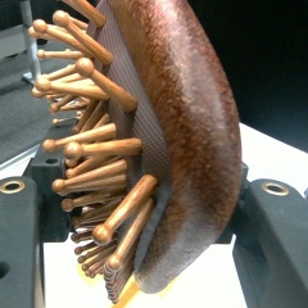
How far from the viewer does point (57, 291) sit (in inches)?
12.40

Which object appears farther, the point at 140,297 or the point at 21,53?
the point at 21,53

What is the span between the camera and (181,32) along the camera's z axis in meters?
0.06

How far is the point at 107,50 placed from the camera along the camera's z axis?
0.271 ft

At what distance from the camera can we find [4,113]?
1527 mm

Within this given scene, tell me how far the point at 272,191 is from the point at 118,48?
0.194ft

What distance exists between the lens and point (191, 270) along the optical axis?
36.5 centimetres

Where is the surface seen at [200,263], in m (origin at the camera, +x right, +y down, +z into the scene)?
(0.059, 0.142, 0.374)

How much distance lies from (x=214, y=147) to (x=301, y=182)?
19.91 inches

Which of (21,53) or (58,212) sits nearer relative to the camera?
(58,212)

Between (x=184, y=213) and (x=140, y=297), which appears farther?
(x=140, y=297)

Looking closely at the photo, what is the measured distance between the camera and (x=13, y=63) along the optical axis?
6.414 feet

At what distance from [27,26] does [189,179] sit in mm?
1751

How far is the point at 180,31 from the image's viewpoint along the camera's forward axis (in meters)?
0.06

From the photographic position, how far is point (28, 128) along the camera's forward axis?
4.805 ft

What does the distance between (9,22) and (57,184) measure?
6.859ft

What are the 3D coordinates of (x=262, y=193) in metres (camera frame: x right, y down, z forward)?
(0.029, 0.011, 0.081)
